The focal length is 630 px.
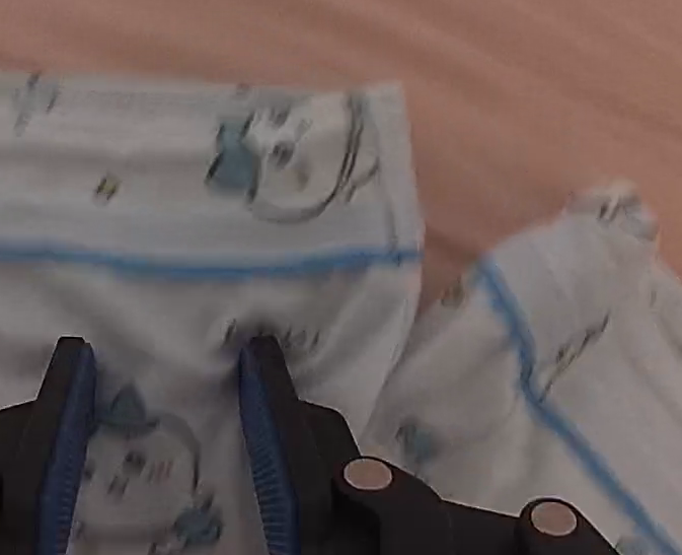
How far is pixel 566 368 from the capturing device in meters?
0.140

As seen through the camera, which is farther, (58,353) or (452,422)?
(452,422)

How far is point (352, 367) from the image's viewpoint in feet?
0.424

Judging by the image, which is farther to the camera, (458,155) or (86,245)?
(458,155)

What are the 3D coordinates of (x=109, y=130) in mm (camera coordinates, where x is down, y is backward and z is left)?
(-34, -136, 53)

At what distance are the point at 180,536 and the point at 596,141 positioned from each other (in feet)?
0.460

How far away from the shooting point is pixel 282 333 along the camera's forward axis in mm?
130

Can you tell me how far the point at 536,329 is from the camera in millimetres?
138

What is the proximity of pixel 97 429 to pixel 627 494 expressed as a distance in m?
0.125

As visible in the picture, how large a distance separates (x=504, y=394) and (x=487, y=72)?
8.2cm

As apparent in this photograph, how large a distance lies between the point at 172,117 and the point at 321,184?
0.038 m

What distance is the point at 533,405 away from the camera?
0.137m

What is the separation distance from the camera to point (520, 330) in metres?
0.137

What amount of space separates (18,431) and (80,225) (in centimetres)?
5.6

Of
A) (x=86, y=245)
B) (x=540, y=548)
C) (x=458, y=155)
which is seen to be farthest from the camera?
(x=458, y=155)

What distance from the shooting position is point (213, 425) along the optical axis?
12.6 cm

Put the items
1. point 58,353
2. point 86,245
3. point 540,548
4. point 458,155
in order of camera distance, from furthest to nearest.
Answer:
1. point 458,155
2. point 86,245
3. point 58,353
4. point 540,548

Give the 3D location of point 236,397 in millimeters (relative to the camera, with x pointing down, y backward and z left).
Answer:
(25, -128, 21)

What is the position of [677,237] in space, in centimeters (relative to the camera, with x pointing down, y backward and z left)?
(-0.7, -15.8, -9.5)

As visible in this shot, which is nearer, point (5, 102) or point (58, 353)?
point (58, 353)

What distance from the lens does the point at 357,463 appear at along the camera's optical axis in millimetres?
89

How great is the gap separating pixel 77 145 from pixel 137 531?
0.088 metres

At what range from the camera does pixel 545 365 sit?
0.138 meters
